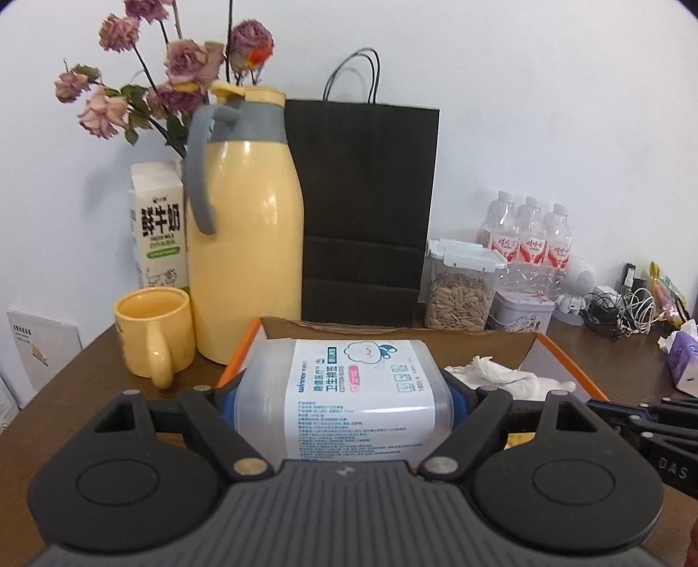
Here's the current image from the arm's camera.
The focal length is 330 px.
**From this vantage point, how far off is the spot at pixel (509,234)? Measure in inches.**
Measured from the camera, the spot at pixel (509,234) is 20.5 in away.

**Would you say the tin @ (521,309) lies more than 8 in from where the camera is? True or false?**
true

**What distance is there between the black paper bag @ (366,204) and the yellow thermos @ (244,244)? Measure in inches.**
Taking depth into account, the black paper bag @ (366,204) and the yellow thermos @ (244,244) are 7.7 in apart.

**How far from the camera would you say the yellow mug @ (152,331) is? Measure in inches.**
Relative to the camera, the yellow mug @ (152,331) sits at a depth of 11.0 in.

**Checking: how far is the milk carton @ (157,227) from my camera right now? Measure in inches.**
The milk carton @ (157,227) lies at roughly 15.2 in from the camera.

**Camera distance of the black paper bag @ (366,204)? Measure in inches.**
The camera sees the black paper bag @ (366,204) at a depth of 17.4 in.

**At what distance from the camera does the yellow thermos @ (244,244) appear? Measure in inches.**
The distance from the camera to the yellow thermos @ (244,244) comes out to 12.3 in.

